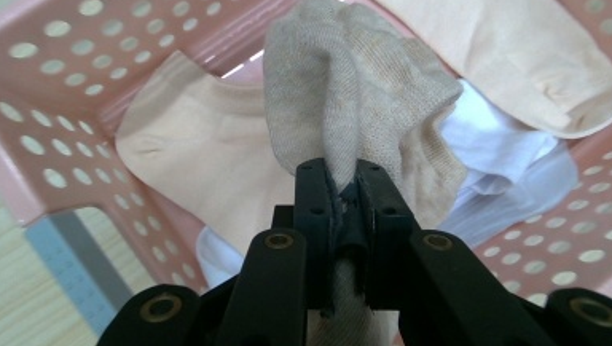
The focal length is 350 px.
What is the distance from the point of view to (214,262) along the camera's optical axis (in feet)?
0.624

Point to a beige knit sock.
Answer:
[353,99]

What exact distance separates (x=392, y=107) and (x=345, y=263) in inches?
3.57

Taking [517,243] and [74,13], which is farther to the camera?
[517,243]

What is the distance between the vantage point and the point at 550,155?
0.674 feet

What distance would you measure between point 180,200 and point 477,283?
163 millimetres

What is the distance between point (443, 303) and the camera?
57 mm

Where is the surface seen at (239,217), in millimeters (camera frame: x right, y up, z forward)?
(-36, -24, 190)

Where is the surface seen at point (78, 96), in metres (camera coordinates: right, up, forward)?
(-0.114, 0.039, 0.173)

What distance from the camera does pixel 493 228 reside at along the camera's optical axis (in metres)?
0.196

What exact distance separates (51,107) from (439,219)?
0.191 meters

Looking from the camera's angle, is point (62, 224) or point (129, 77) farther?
point (129, 77)

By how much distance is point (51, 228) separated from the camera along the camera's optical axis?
0.116m

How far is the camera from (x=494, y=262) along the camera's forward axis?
0.178m

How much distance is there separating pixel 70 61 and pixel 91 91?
0.093 ft

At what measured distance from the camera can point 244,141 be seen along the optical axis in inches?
7.75

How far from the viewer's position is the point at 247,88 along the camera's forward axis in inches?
7.57

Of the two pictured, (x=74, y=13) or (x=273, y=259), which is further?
(x=74, y=13)
